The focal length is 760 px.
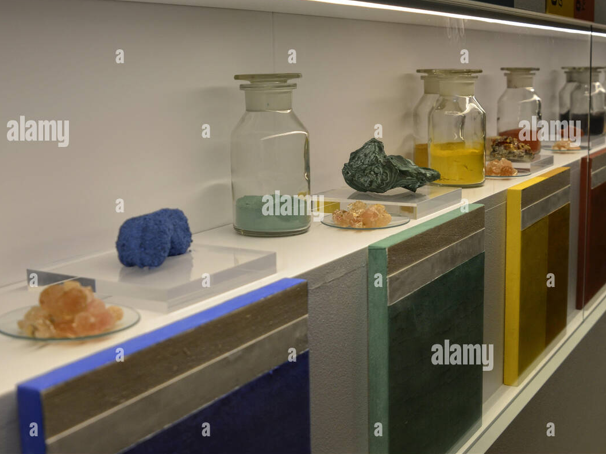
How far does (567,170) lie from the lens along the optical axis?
6.73 feet

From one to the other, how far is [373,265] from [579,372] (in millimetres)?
1349

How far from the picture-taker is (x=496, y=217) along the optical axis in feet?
5.31

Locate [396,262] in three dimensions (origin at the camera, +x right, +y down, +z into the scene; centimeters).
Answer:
(14, 5, 112)

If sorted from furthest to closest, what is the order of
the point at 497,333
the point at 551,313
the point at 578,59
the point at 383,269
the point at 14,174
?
1. the point at 578,59
2. the point at 551,313
3. the point at 497,333
4. the point at 383,269
5. the point at 14,174

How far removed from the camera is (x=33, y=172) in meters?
0.93

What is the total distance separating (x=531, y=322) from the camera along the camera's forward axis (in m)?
1.83

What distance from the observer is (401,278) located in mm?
1140

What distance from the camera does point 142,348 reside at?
688mm

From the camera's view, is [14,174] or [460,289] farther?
[460,289]

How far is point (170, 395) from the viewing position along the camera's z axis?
721mm

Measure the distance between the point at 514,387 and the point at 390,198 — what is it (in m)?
0.63

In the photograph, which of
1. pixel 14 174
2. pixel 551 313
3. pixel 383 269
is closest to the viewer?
pixel 14 174

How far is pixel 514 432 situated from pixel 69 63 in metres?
1.21

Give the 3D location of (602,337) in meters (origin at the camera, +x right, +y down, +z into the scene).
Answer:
(0.97, 0.36, 2.48)

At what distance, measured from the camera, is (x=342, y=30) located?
5.12ft

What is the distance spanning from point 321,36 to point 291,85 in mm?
346

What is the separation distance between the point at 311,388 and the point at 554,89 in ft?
6.47

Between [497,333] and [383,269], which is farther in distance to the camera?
[497,333]

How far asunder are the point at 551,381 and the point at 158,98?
1296mm

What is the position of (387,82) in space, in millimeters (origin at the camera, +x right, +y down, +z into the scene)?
(194, -331, 1757)

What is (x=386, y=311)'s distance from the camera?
1.11 meters

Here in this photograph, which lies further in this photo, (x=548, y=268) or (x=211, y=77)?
(x=548, y=268)
